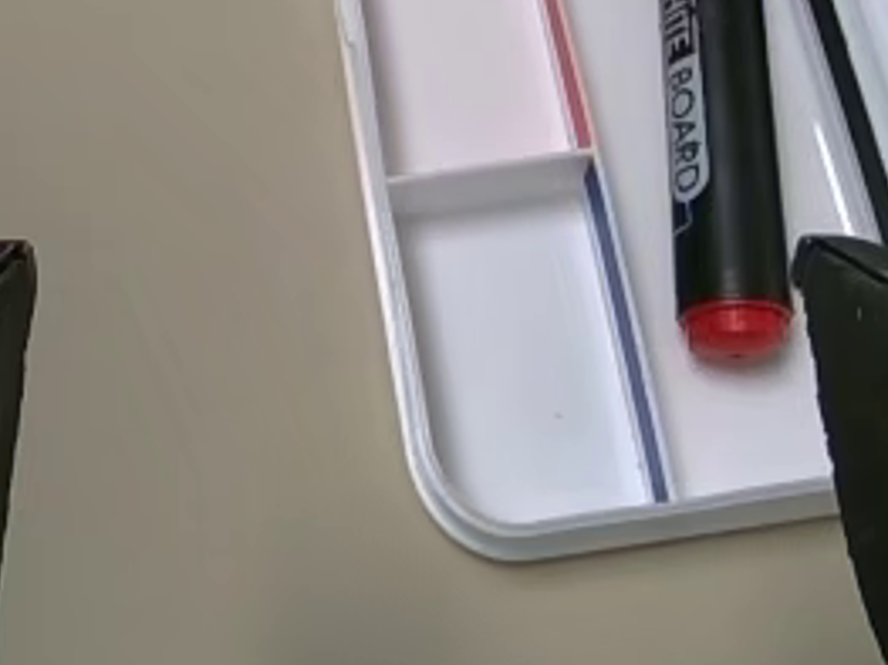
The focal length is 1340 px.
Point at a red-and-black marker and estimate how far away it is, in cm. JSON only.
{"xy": [720, 126], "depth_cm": 22.3}
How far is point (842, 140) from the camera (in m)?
0.231
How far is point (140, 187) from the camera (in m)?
0.251
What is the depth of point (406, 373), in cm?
22.3
